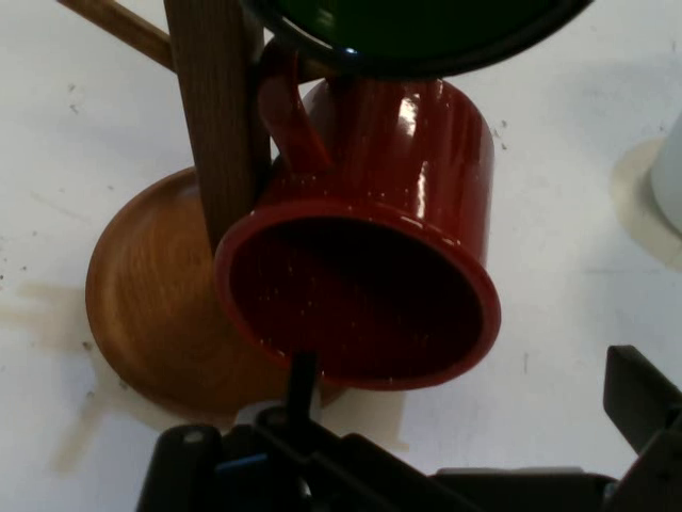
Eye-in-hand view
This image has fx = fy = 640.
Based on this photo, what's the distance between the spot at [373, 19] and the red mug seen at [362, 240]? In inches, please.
6.0 inches.

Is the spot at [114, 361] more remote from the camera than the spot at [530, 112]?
No.

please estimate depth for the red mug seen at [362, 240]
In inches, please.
11.5 inches.

